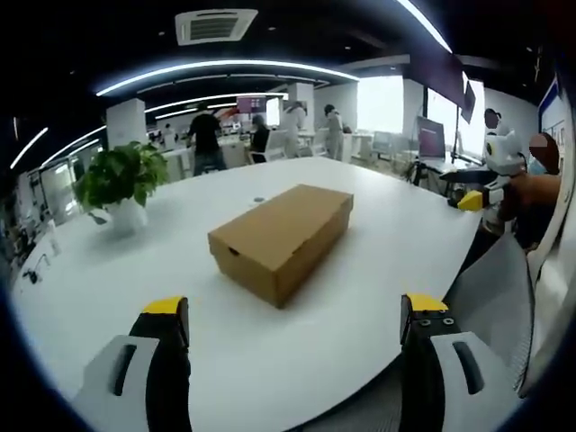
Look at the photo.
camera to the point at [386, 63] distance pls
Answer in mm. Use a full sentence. Measured from the camera, the point at [386, 63] is 3094 mm away.
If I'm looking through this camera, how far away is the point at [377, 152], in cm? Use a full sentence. The camera sees the point at [377, 152] at a depth of 448.8 cm.
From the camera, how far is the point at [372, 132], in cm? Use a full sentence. Seen from the camera, the point at [372, 132] lies at a depth of 487.6 cm.
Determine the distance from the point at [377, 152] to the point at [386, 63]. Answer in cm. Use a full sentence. In the real scene, the point at [377, 152] and the point at [386, 63] are separated by 244.6 cm, point to point.
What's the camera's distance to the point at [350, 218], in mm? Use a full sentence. Measured from the camera, the point at [350, 218] is 531 mm away.
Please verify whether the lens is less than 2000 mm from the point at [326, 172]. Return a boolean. true
